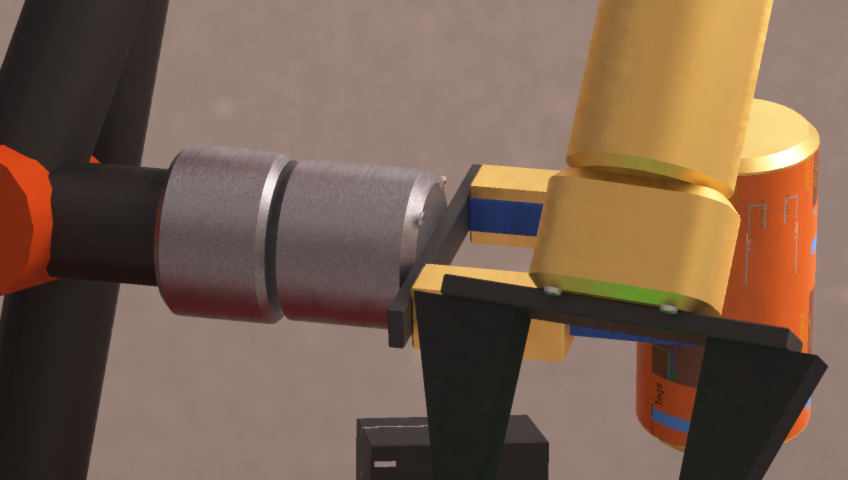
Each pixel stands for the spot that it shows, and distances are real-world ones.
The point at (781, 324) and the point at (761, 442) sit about 0.30 m from each other.
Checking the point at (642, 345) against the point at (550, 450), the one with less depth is the point at (642, 345).
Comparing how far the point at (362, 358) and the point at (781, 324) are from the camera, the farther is the point at (362, 358).
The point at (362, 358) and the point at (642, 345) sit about 3.81 m from each other.
